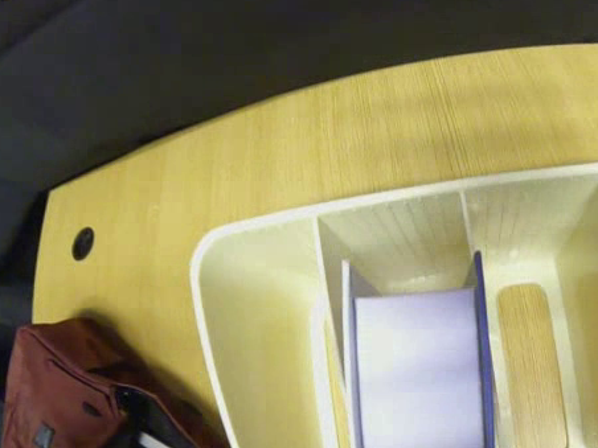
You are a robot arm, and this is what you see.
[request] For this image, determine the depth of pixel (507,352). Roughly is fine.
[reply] Roughly 12 inches.
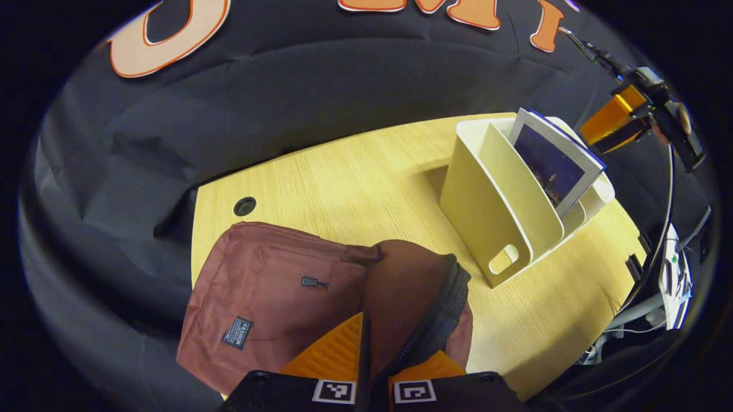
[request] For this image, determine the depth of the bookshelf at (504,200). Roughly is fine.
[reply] Roughly 10 inches.
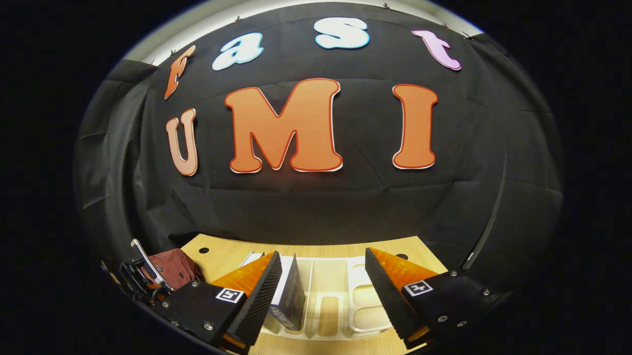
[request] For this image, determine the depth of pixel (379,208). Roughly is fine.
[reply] Roughly 20 inches.
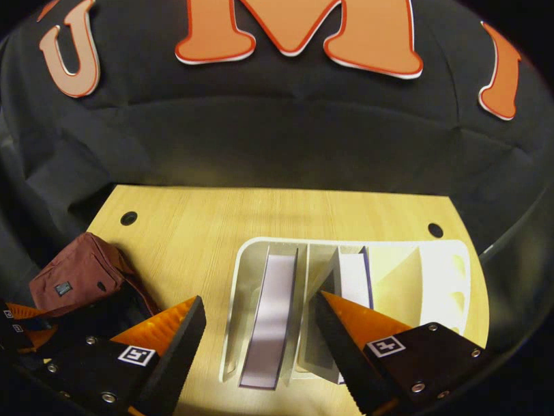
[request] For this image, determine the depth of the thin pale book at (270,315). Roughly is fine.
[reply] Roughly 7 inches.
